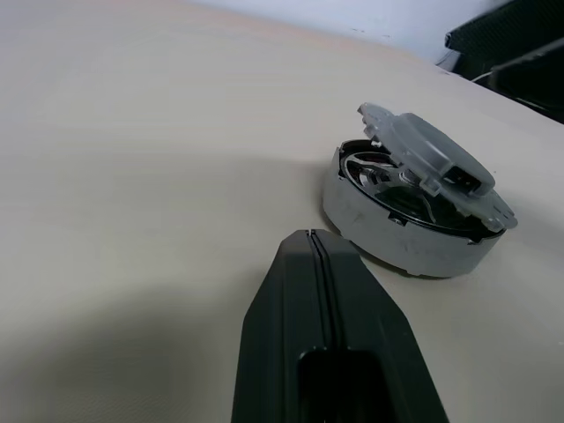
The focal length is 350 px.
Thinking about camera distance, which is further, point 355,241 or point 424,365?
point 355,241

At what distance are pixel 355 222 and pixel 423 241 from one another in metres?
0.030

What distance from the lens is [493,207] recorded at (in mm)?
153

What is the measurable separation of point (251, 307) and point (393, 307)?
0.094ft

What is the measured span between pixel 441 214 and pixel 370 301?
0.356 feet

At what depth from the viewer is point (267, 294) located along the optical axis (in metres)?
0.071

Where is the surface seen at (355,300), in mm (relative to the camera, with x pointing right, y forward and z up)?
(14, 65, -16)

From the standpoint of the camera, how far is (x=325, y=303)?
0.064 m

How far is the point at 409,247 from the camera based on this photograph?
15.2cm

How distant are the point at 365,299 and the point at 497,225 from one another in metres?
0.110

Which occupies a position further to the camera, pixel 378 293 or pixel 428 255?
pixel 428 255

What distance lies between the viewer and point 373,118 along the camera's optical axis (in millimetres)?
165

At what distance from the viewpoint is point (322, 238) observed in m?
0.085

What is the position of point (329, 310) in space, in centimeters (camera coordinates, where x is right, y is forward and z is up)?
(0.9, 6.3, -1.8)

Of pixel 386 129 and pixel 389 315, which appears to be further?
pixel 386 129

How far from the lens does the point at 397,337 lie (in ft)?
0.199

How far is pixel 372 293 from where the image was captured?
0.067 metres

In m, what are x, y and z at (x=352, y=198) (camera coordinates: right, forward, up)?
(0.032, 0.158, 0.007)

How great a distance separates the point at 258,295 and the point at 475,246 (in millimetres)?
120

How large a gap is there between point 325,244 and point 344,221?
0.285ft

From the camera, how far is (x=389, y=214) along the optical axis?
0.148m
